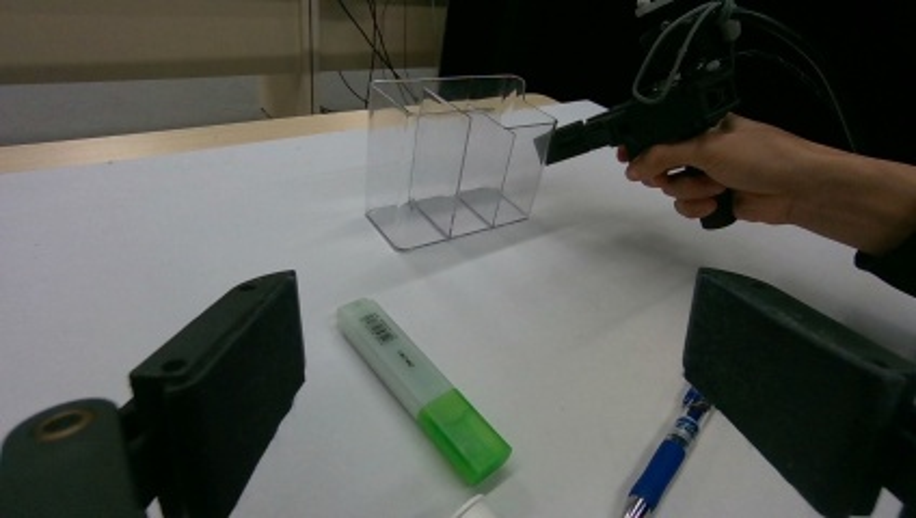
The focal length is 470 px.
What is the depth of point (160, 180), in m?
0.361
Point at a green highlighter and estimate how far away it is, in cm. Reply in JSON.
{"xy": [476, 450], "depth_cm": 20.3}
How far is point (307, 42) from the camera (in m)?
1.626
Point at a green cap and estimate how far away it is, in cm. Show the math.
Pixel: (456, 426)
Edge pixels: (432, 402), (494, 471)
Apparent span = √((494 - 432)² + (471 - 402)²) = 93 px
Physical span ≈ 4.1 cm
Depth = focal length · physical span / apparent span = 470 · 4.1 / 93 = 20.7 cm
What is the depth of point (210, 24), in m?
1.463
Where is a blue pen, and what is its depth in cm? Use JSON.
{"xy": [647, 491], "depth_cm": 20.4}
